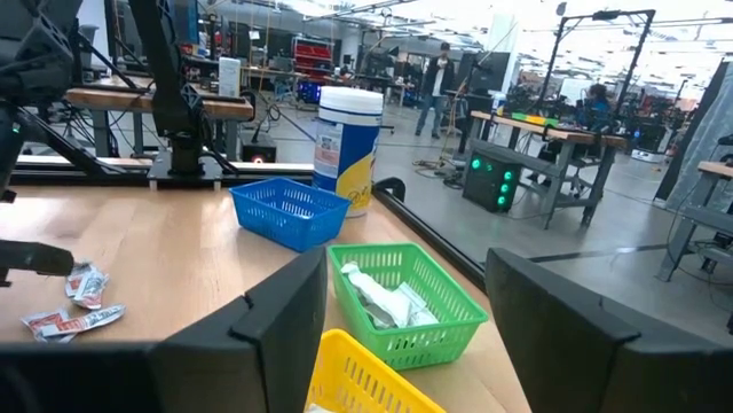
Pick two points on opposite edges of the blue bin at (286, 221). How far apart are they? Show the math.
True size ~ 16.8 cm
Edges: (231, 194), (339, 230)
Size in pixels = sqrt((339 - 231)**2 + (230 - 194)**2) = 114 px
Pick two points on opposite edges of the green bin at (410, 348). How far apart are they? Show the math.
True size ~ 16.7 cm
Edges: (341, 244), (455, 359)
Size in pixels = sqrt((455 - 341)**2 + (359 - 244)**2) = 162 px
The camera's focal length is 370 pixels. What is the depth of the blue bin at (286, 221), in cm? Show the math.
Depth = focal length * true size / size in pixels = 370 * 16.8 / 114 = 54.5 cm
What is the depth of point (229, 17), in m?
3.21
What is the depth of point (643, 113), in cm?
405.1
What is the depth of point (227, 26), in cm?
322.4
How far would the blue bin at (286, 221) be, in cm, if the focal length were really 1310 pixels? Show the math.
Depth = focal length * true size / size in pixels = 1310 * 16.8 / 114 = 193.1 cm
